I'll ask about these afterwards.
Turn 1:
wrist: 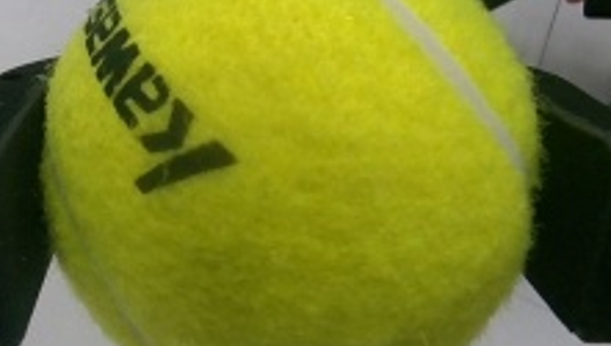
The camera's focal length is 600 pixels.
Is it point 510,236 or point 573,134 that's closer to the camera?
point 510,236
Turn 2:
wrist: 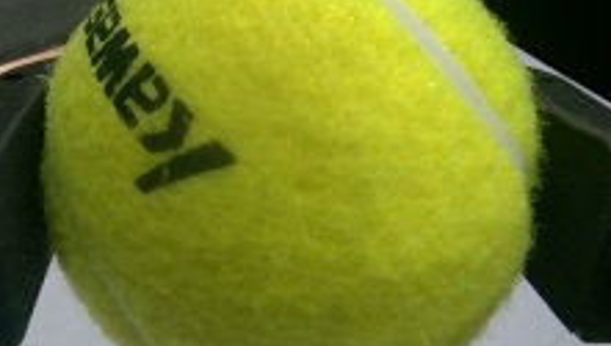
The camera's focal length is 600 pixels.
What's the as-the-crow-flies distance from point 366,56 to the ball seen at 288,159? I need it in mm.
11 mm
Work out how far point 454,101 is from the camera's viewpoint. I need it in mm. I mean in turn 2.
55 mm
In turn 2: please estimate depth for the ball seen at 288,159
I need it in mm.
50 mm
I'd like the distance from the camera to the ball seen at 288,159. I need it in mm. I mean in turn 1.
50 mm
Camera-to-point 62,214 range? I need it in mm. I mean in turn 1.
63 mm
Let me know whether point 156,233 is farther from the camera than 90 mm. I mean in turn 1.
no
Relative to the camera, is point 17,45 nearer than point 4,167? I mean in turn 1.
no
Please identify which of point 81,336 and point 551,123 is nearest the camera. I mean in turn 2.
point 551,123
